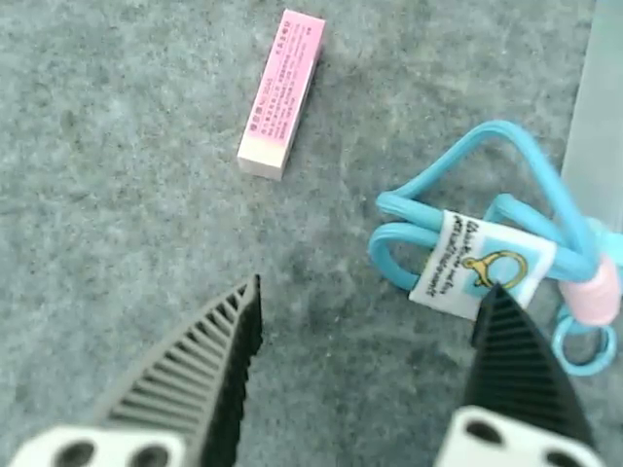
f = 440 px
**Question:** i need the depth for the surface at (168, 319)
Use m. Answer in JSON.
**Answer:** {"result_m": 0.142}

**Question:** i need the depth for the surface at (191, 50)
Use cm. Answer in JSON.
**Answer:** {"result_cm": 16.1}

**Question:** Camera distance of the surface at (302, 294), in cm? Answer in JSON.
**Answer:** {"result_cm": 14.5}

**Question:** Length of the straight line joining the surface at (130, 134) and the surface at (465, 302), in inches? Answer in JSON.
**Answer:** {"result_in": 4.9}

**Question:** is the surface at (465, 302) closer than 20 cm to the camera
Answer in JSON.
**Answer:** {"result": true}

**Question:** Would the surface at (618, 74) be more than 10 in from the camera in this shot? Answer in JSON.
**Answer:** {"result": false}

